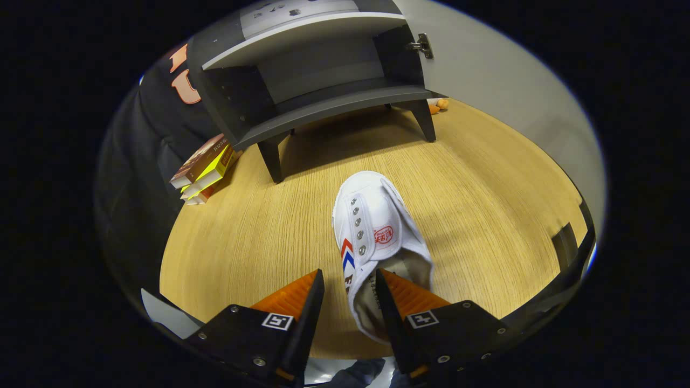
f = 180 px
> Need depth of the open cabinet seen at x=312, y=70 from the camera.
A: 0.159 meters B: 0.333 meters
B
> Calculate the distance from pixel x=326, y=81 to the open cabinet seen at x=312, y=70.
A: 0.039 meters B: 0.056 meters
B
> Looking at this photo, what's the depth of pixel x=250, y=265?
A: 0.130 meters B: 0.202 meters
B
